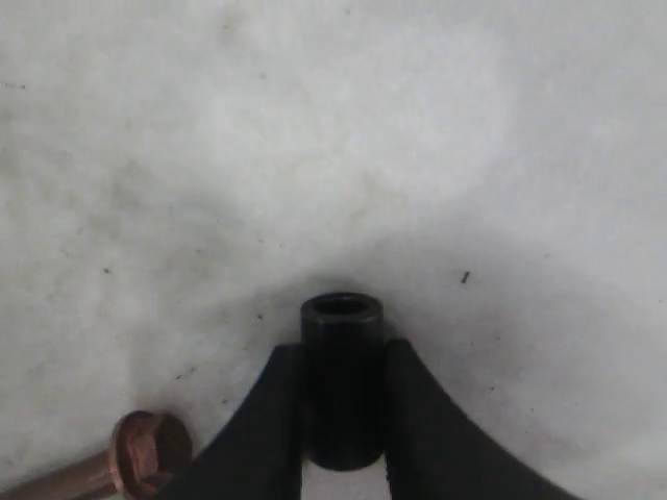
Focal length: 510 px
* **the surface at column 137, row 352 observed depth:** 0.111 m.
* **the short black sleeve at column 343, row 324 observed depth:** 0.097 m.
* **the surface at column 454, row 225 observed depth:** 0.105 m.
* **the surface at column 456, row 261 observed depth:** 0.107 m.
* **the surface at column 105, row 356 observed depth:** 0.111 m.
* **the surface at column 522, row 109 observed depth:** 0.099 m.
